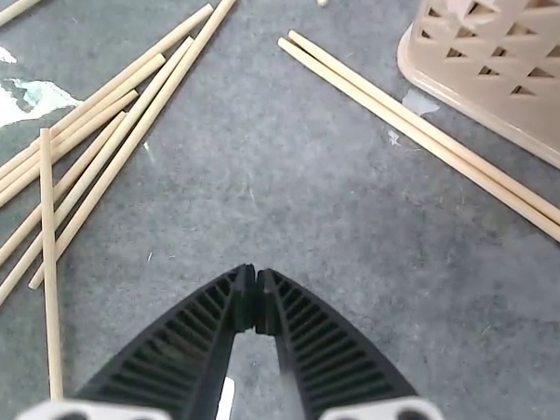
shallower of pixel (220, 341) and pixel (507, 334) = Pixel (220, 341).
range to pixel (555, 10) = 129 mm.
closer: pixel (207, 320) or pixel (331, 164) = Pixel (207, 320).
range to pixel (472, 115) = 207 mm.
